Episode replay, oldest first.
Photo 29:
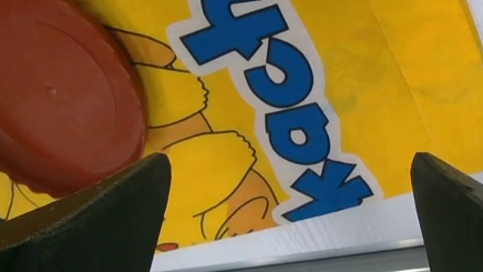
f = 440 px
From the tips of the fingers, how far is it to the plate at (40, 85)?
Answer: roughly 0.252 m
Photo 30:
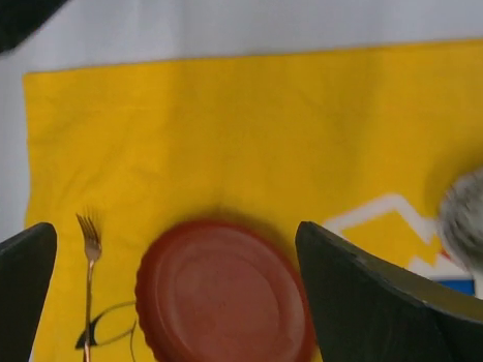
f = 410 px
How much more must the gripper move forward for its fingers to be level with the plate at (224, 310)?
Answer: roughly 0.064 m
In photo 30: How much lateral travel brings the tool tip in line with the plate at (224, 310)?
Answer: 0.041 m to the right
